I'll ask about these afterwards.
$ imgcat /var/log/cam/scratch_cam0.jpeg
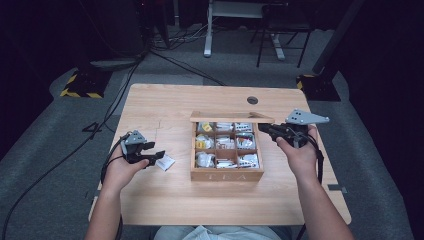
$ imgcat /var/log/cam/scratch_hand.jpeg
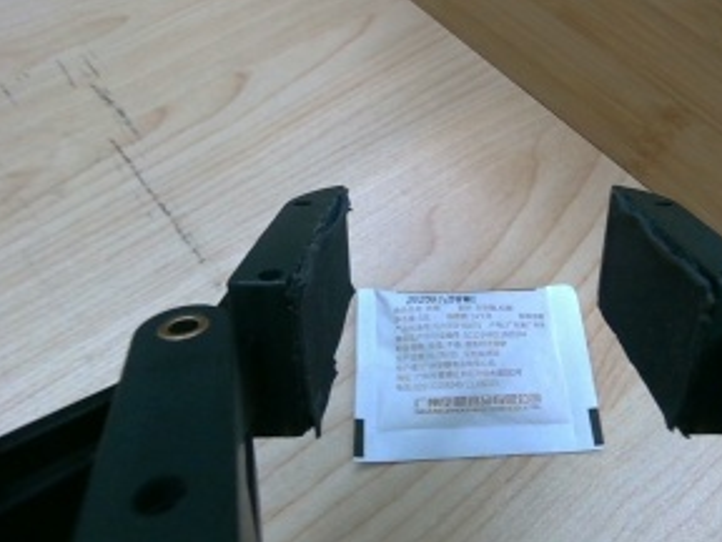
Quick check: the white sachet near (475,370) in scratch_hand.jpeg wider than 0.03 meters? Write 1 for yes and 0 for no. 1
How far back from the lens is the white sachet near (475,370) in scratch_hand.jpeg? I'd estimate 0.153 meters.
